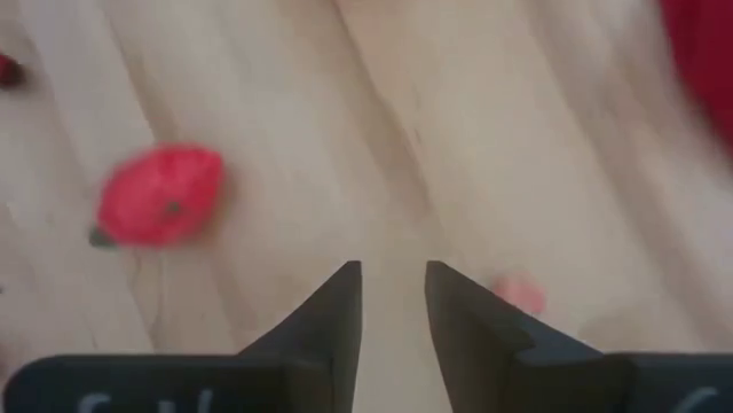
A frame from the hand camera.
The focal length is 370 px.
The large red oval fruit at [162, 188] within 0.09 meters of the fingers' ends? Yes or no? no
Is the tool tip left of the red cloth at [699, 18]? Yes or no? yes
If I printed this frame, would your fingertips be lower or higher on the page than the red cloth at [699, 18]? lower
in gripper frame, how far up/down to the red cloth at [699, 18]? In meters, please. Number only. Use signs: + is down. -0.086
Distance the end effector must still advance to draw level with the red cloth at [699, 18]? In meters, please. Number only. 0.156
